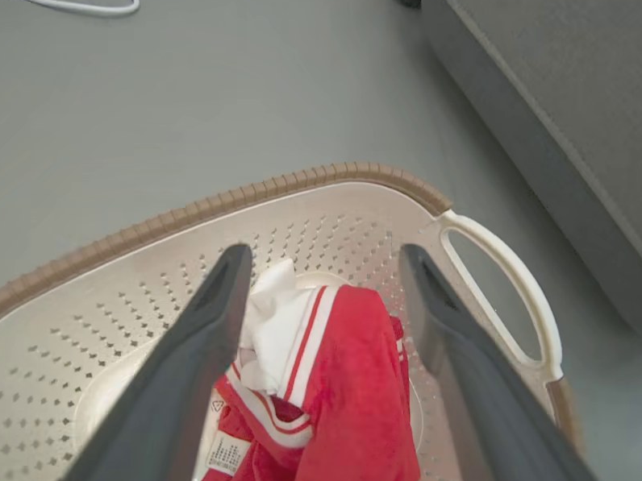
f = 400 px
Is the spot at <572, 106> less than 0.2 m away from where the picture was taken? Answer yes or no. no
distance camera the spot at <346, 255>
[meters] Looks like 0.313 m.
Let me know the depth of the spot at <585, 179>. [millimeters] About 333 mm from the camera.
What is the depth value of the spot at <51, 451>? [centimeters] Maybe 24.8 cm.
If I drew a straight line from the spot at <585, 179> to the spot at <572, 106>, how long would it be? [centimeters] The distance is about 6.5 cm.
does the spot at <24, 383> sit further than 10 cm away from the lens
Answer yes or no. yes
